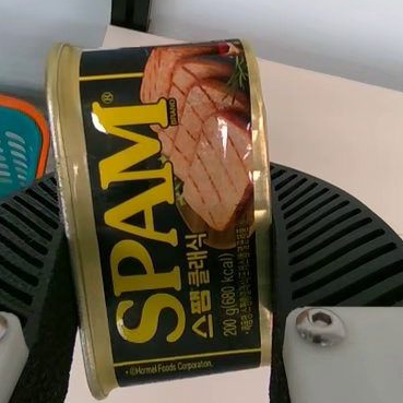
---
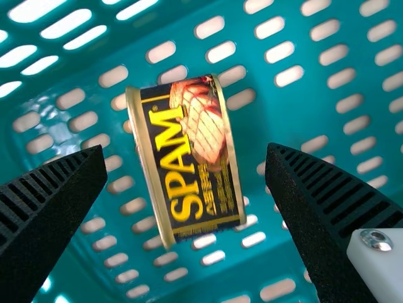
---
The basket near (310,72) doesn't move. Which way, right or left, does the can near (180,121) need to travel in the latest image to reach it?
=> Right
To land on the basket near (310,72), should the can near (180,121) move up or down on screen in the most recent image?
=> Up
